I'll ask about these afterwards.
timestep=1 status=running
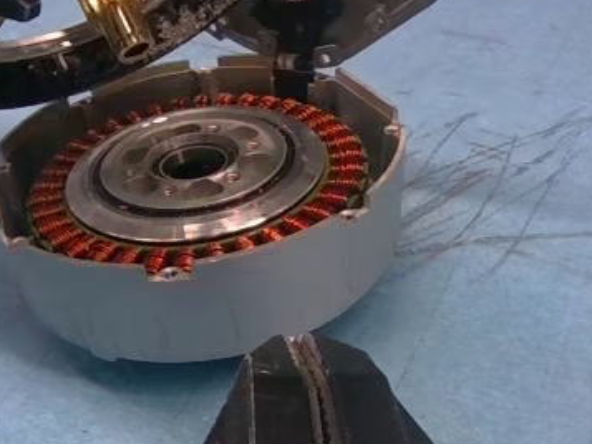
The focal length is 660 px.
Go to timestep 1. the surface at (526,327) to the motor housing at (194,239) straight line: 7.6 centimetres.
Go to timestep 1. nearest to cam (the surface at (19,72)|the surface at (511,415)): The surface at (511,415).
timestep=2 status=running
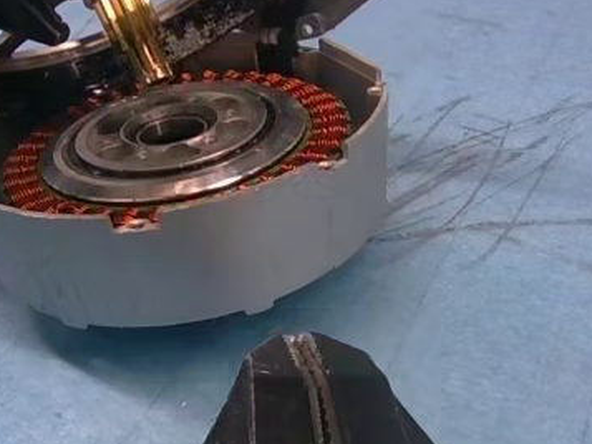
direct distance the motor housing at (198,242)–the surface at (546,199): 10.6 centimetres.
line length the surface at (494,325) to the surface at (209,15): 10.4 centimetres.
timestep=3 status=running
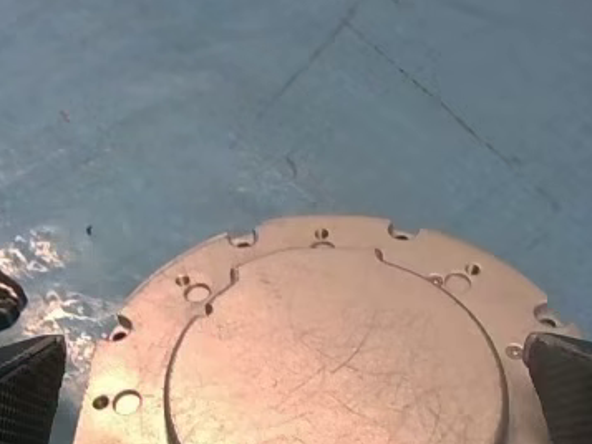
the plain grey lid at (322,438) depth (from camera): 9.4 centimetres.
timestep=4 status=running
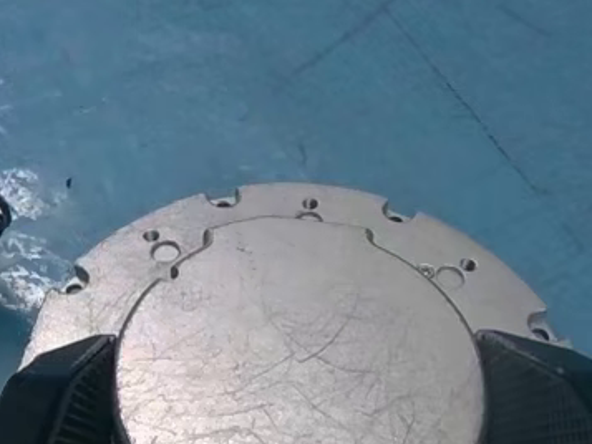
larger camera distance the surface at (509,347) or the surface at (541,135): The surface at (541,135).
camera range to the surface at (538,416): 8.7 centimetres.
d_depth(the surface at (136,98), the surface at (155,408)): 11.7 centimetres.
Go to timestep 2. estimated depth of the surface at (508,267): 15.7 centimetres.
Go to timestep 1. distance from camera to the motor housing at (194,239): 13.6 centimetres.
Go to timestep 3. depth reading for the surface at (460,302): 12.0 centimetres.
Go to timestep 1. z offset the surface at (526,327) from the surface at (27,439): 2.1 centimetres.
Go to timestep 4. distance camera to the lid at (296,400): 9.5 centimetres.
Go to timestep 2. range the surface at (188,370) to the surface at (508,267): 7.7 centimetres.
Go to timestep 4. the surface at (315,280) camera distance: 11.2 centimetres.
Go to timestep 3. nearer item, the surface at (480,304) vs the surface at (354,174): The surface at (480,304).
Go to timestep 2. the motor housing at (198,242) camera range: 10.9 centimetres.
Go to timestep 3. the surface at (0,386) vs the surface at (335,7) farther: The surface at (335,7).
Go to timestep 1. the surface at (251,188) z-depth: 14.8 centimetres.
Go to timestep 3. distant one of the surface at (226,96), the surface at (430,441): The surface at (226,96).
